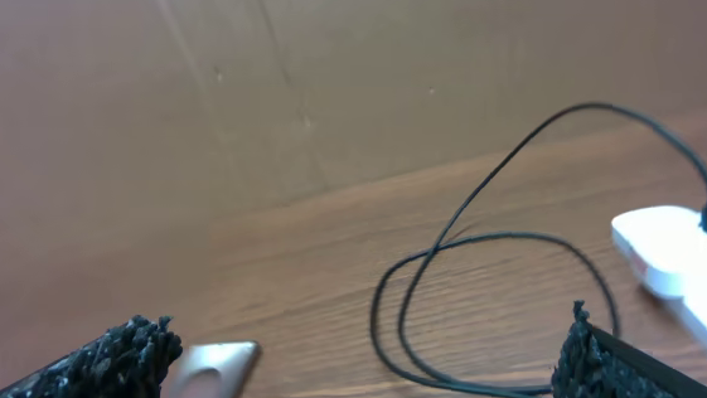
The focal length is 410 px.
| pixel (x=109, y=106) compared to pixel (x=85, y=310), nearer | pixel (x=85, y=310) |
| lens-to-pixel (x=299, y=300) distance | 431 millimetres |
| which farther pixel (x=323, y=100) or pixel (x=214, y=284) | pixel (x=323, y=100) |
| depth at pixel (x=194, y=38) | 583 millimetres |
